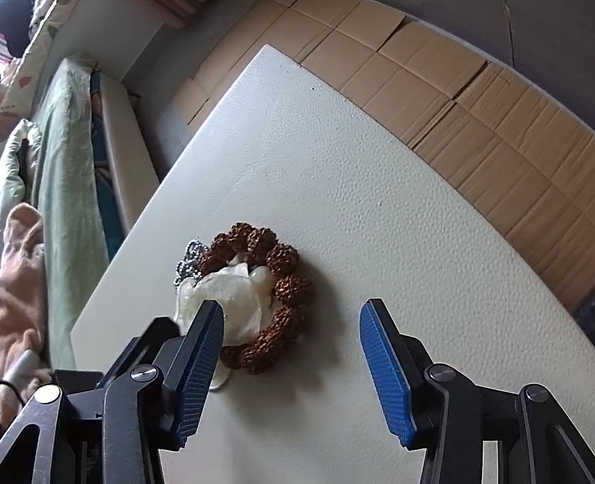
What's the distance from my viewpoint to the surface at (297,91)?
0.217 meters
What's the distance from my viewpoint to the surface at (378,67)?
0.698 meters
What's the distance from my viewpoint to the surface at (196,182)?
0.266 meters
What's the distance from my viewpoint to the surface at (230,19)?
1.123 meters
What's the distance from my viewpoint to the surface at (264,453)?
0.182 meters
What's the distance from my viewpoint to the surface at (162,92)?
1.287 meters
